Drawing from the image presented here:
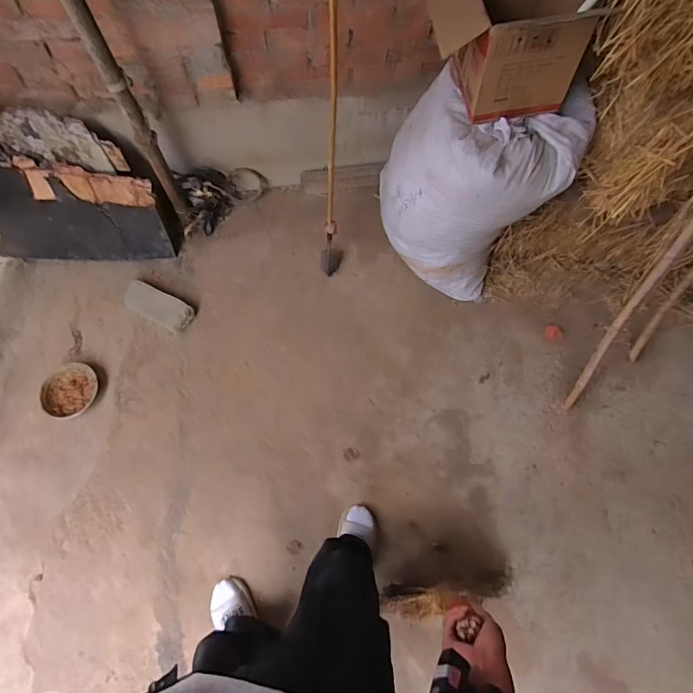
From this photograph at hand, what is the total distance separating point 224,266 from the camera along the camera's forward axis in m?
1.804

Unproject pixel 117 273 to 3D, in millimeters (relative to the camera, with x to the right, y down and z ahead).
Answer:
(-945, -302, 1763)

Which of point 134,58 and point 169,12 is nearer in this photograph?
point 169,12

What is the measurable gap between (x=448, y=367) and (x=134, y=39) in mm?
1361

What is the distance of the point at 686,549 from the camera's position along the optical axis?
1.280 m

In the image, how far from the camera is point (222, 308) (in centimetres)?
179.2

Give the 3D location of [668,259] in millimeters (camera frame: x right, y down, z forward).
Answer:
(782, -212, 1038)

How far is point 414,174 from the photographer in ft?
4.142

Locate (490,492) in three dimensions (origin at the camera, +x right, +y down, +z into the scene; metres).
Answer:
(0.449, 0.455, 1.334)

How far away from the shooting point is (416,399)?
1473 millimetres

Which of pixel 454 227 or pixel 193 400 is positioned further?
pixel 193 400

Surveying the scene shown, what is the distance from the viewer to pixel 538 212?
1.354 m

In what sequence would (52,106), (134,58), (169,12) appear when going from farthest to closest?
1. (52,106)
2. (134,58)
3. (169,12)

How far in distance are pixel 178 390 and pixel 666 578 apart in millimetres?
1718

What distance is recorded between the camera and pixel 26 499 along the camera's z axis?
1.398m

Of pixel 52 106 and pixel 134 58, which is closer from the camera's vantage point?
pixel 134 58

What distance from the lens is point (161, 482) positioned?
137.5cm

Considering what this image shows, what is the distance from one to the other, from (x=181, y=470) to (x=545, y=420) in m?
1.203

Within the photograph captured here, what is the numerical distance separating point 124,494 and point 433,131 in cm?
144.4

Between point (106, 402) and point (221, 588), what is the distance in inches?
33.08

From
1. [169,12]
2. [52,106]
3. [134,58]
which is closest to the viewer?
[169,12]

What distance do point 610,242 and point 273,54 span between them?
1.233m

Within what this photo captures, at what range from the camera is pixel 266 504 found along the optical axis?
1.331 m
